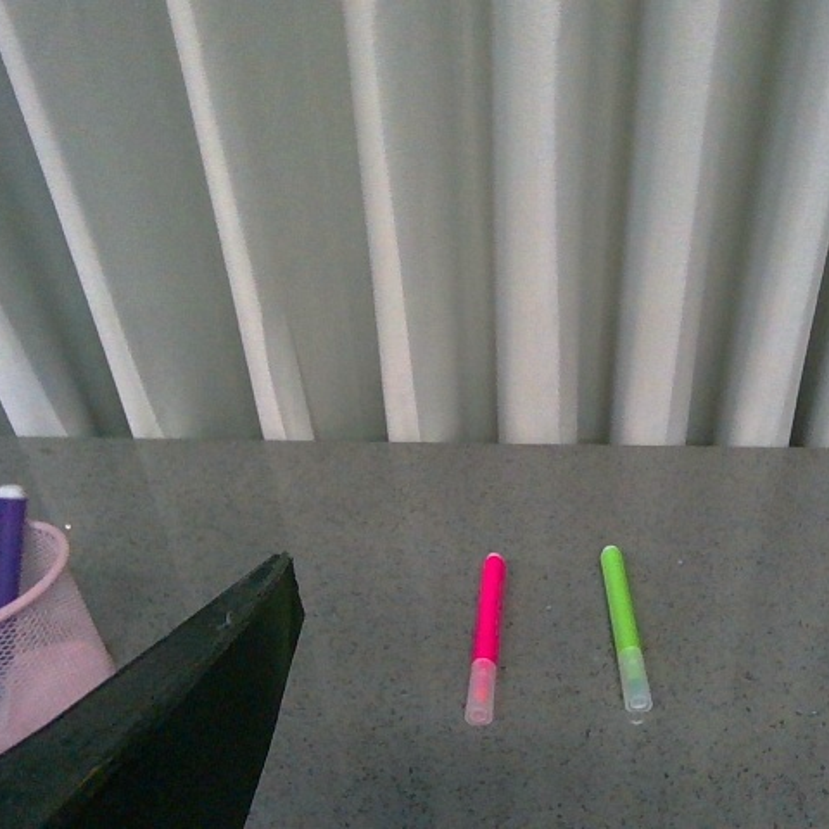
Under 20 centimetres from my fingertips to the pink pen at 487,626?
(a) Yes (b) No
(b)
